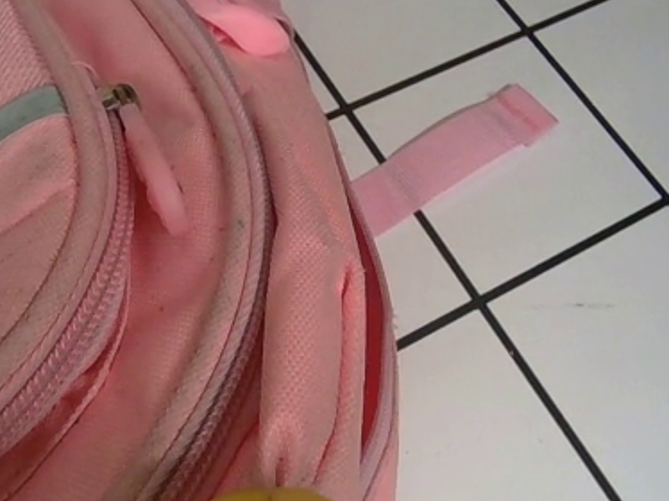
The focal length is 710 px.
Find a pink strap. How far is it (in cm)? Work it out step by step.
Location: (474, 136)
Opposite edges: (433, 125), (465, 177)
Size in pixels = √((465 − 433)² + (177 − 125)²) = 61 px
Actual size ≈ 2.7 cm
Distance from the camera = focal length × actual size / size in pixels = 710 × 2.7 / 61 = 31.4 cm
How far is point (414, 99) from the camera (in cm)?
30.9
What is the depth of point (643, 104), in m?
0.31
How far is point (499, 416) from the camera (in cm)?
25.5
